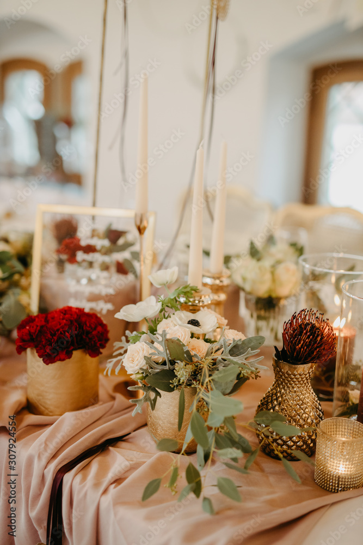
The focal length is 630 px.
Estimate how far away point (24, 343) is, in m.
1.02
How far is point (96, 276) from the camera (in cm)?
126.0
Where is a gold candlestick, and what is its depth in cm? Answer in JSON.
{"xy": [141, 230], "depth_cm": 113.5}
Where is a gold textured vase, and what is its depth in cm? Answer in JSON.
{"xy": [291, 407], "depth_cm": 94.2}
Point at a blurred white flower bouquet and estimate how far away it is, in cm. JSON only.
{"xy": [269, 286], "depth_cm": 120.9}
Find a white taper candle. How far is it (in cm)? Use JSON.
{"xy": [196, 225], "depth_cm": 103.3}
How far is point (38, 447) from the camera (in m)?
0.97
